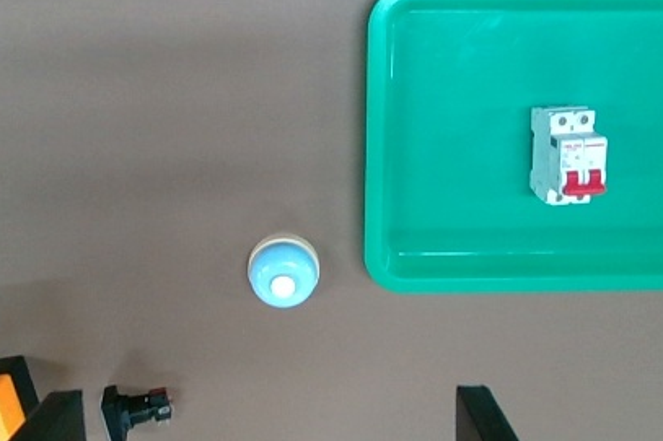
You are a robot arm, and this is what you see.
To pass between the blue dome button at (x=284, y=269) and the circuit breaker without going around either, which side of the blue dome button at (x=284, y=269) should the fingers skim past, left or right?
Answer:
right
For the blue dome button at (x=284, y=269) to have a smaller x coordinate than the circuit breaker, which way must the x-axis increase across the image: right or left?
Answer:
right
